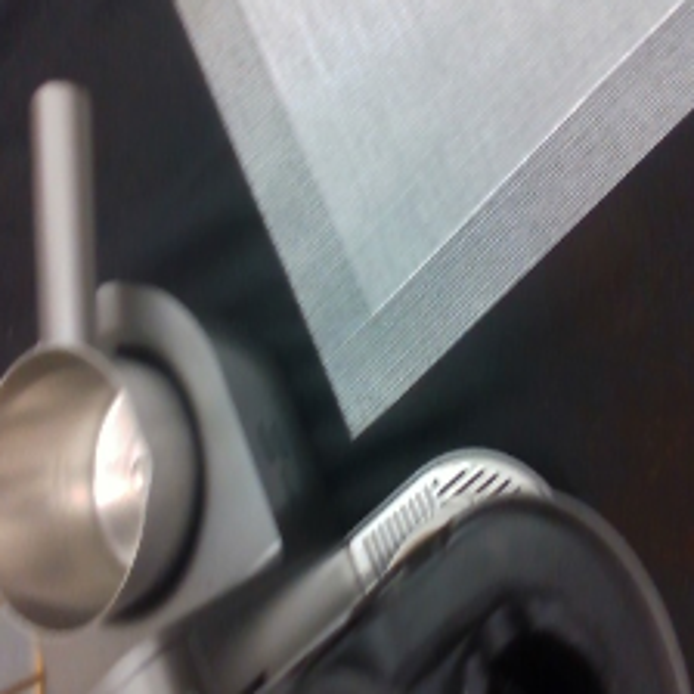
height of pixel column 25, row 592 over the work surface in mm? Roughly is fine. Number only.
172
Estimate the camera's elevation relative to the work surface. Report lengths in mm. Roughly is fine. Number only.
505
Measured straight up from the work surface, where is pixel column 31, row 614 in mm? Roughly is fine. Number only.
177
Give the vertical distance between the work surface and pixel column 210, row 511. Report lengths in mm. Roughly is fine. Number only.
132
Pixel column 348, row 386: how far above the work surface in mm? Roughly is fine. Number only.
0
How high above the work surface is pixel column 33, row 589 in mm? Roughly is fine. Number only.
166
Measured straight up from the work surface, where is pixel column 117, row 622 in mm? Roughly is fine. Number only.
133
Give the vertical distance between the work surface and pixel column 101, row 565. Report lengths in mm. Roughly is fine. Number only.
103
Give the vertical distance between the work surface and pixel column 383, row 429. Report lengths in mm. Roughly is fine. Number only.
0
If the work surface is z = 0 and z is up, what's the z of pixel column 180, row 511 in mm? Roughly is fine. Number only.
143
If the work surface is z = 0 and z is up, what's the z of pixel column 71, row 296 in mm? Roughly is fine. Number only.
174
